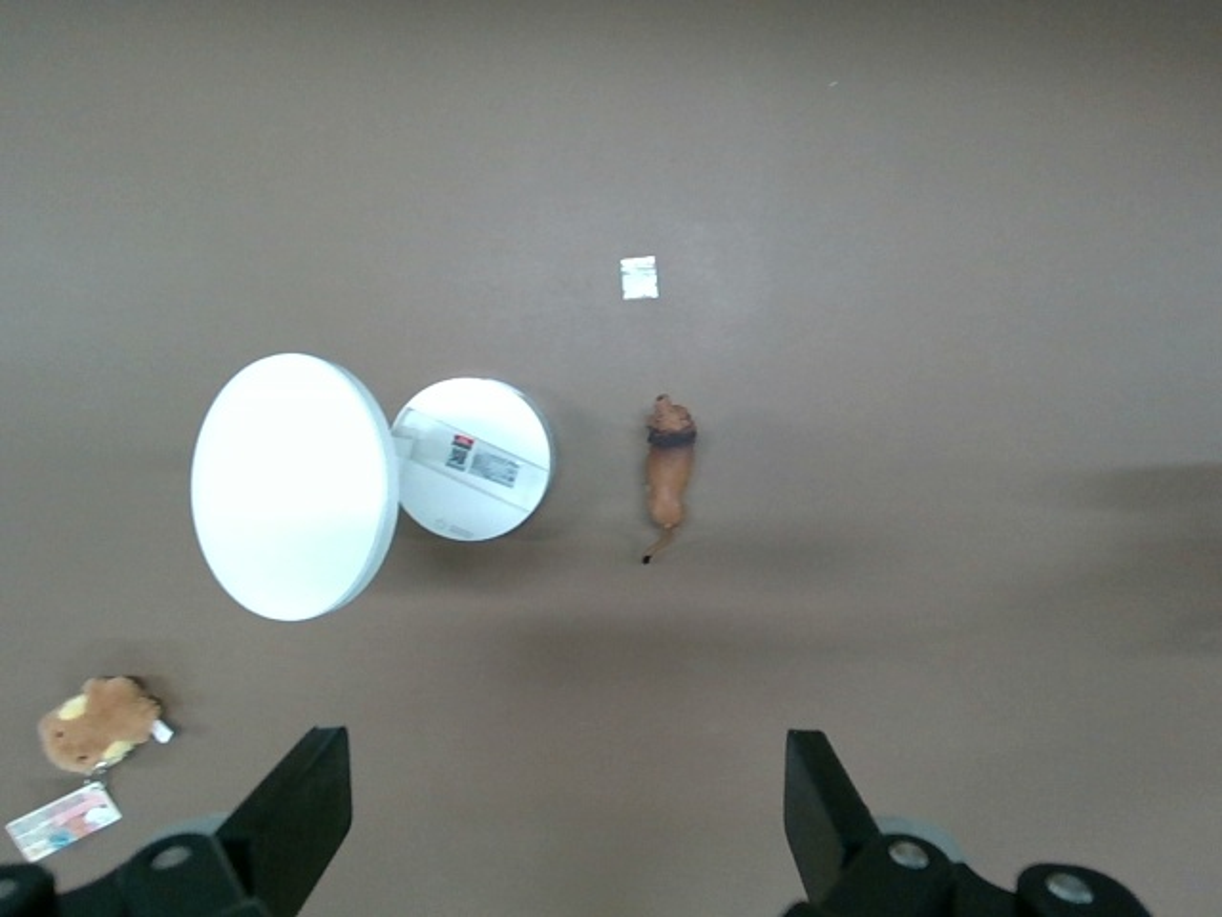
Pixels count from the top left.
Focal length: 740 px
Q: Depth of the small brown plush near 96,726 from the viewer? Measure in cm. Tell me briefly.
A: I'd say 56.5 cm.
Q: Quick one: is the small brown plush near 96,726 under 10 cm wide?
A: yep
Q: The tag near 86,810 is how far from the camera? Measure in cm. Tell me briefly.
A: The tag near 86,810 sits about 59.8 cm away.
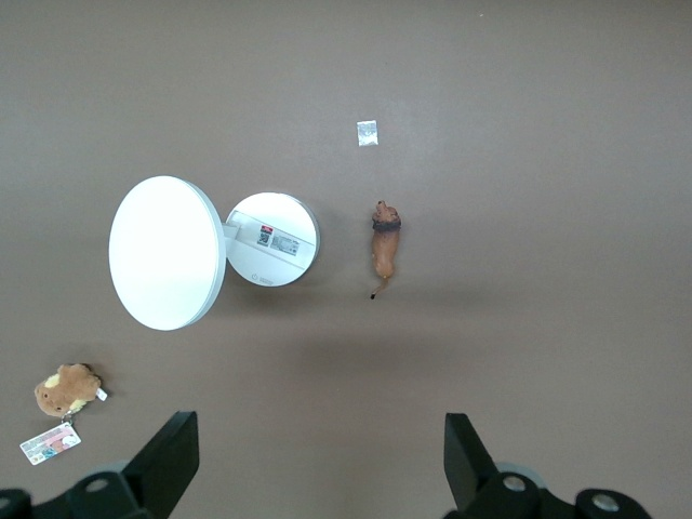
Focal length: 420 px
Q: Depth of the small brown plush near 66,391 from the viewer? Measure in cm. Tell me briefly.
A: I'd say 57.2 cm.
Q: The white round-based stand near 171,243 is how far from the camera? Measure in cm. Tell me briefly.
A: The white round-based stand near 171,243 sits about 31.6 cm away.
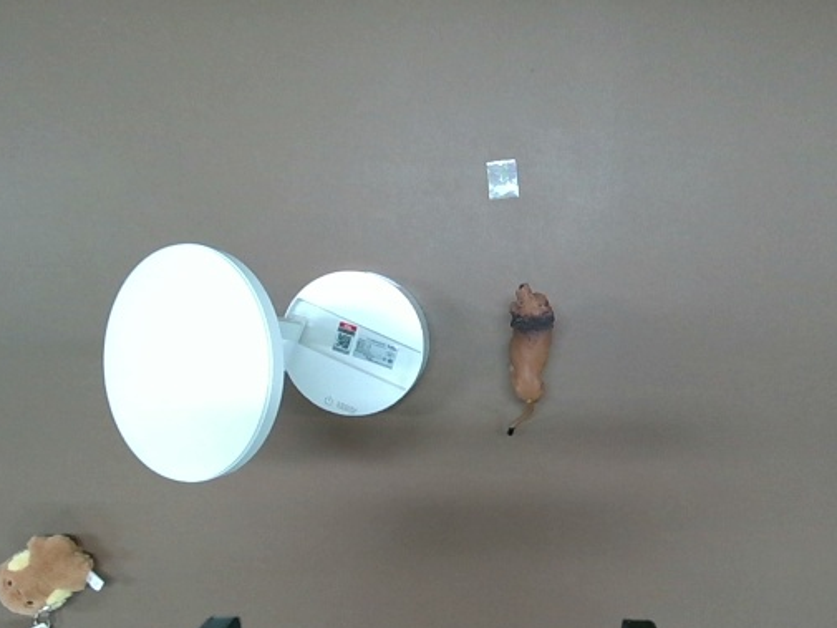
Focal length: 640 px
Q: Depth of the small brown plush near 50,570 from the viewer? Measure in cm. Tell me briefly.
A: I'd say 57.3 cm.
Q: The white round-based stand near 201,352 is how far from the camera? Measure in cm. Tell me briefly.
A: The white round-based stand near 201,352 sits about 31.4 cm away.
